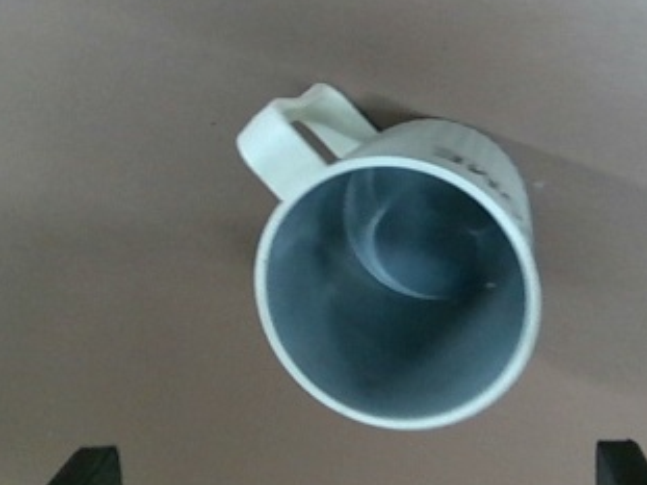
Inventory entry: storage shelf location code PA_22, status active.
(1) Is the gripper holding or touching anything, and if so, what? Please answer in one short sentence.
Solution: The gripper is not holding or touching anything.
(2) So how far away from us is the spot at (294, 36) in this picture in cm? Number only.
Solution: 31.7
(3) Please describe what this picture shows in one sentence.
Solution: The picture shows a pale mug with a handle and a grey interior on a plain brownish surface, with two dark gripper tips visible at the bottom corners.
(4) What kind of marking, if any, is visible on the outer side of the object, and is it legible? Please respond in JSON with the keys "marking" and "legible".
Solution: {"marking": "dark lettering", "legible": false}
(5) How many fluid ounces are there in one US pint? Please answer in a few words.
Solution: 16 US fluid ounces
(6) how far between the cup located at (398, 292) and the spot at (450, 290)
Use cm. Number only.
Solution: 2.1
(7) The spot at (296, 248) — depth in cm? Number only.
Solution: 26.5
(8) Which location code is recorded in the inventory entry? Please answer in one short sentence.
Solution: The recorded location code is PA_22.
